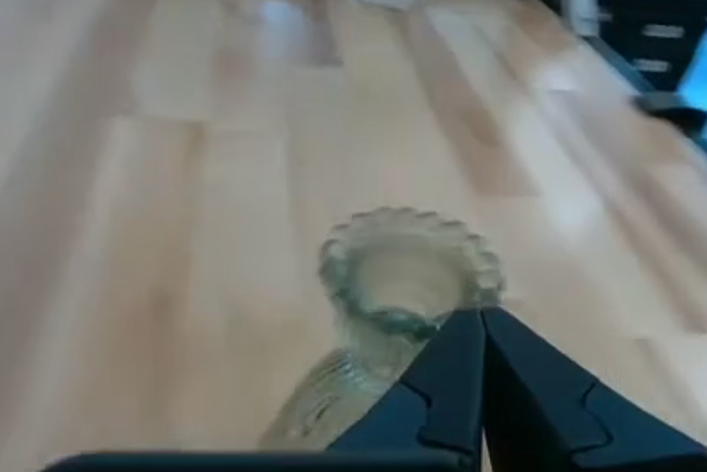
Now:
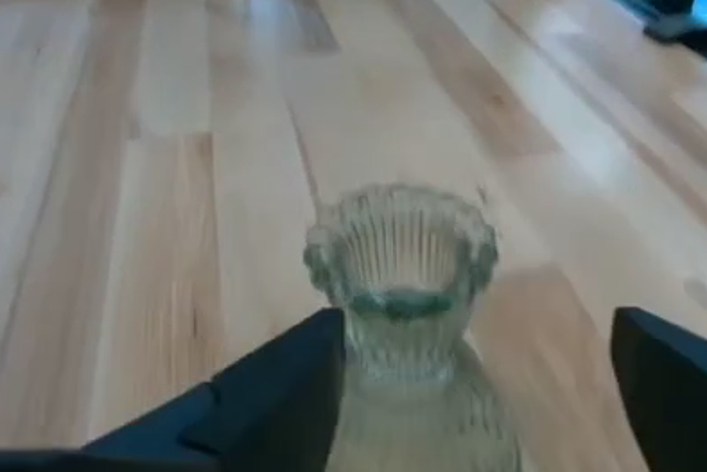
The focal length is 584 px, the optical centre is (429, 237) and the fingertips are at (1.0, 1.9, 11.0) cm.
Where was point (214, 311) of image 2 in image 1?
[180, 296]
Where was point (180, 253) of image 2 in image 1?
[156, 235]
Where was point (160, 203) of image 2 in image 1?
[144, 182]
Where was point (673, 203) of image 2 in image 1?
[636, 264]
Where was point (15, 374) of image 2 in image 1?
out of view
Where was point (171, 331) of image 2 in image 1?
[136, 308]
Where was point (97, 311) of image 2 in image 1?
[66, 276]
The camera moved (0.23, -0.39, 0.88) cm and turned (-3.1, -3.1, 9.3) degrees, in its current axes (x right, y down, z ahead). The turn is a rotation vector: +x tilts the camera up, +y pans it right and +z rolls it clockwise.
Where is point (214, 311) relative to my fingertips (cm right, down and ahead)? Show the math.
Same point in image 1: (180, 296)
Lens distortion: small
With the camera's turn undone = (180, 296) rotated by (3.1, 3.1, -9.3) degrees = (228, 299)
Parallax in x = 228 - 214 = 14 px
Pixels from centre = 228 - 429 = -201 px
Depth = (focal length × move right - pixels from centre × move ahead) / parallax = (584 × 0.23 - (-201) × 0.88) / 14 = (134.32 - (-176.88)) / 14 = 311.2 / 14 = 22.2 cm
Right of the camera = (x - centre x) × depth / focal length = (214 - 429) × 22.2 / 584 = -8.2 cm
Down from the camera = (y - centre y) × depth / focal length = (311 - 237) × 22.2 / 584 = 2.8 cm
From the fingertips = (right, down, depth) - fingertips = (-8.2, 2.8, 22.2) - (1.0, 1.9, 11.0) = (-9.2, 0.9, 11.2) cm
Between the fingers? no
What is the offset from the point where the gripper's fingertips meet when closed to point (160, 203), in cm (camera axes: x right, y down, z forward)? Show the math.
Same point in image 1: (144, 182)
Lens distortion: small, but the shift is too small to rely on once the turn is undone
Depth by eye ≈ 28.1 cm
Right of the camera = (x - centre x) × depth / focal length = (160 - 429) × 28.1 / 584 = -12.9 cm
Down from the camera = (y - centre y) × depth / focal length = (203 - 237) × 28.1 / 584 = -1.6 cm
From the fingertips = (right, down, depth) - fingertips = (-12.9, -1.6, 28.1) - (1.0, 1.9, 11.0) = (-13.9, -3.5, 17.1) cm
Between the fingers? no
